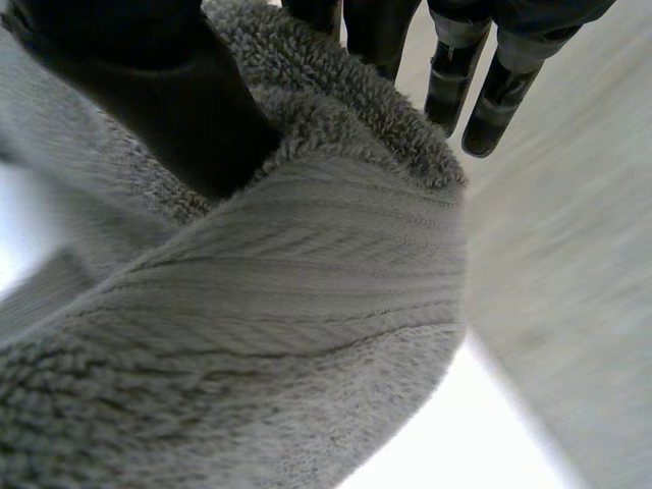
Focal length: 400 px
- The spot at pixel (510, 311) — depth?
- 0.549m
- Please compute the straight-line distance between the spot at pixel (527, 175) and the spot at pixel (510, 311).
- 0.187m
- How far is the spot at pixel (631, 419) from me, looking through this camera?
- 0.457m
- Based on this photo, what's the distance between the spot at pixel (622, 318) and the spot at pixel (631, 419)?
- 0.114m
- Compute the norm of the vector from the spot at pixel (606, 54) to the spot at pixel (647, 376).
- 0.387m
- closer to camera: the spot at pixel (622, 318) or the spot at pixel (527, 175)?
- the spot at pixel (622, 318)
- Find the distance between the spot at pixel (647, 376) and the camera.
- 0.450m
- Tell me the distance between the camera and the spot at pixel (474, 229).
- 0.590m
